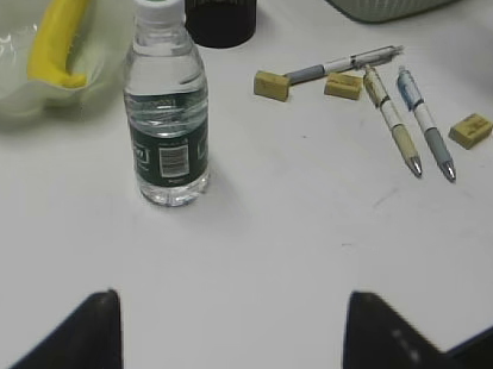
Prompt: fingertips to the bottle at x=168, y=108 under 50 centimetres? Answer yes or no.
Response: Yes.

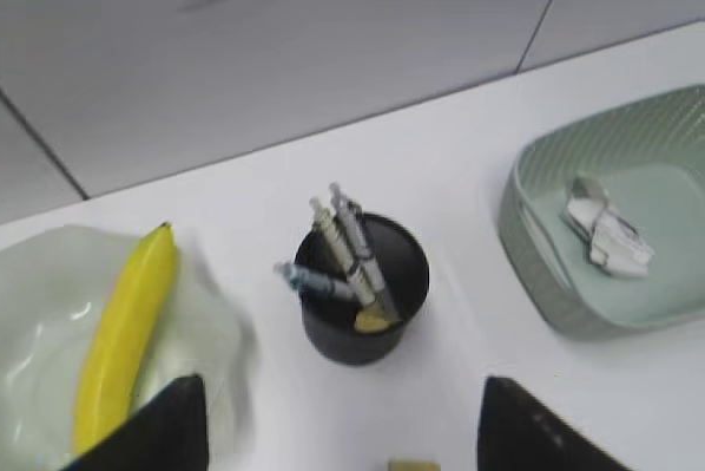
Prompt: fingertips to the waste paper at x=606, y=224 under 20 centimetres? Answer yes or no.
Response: No.

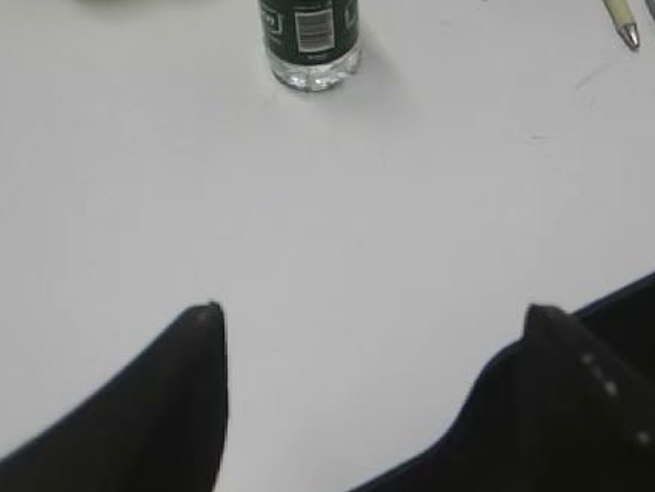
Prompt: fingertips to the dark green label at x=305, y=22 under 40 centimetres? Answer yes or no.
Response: Yes.

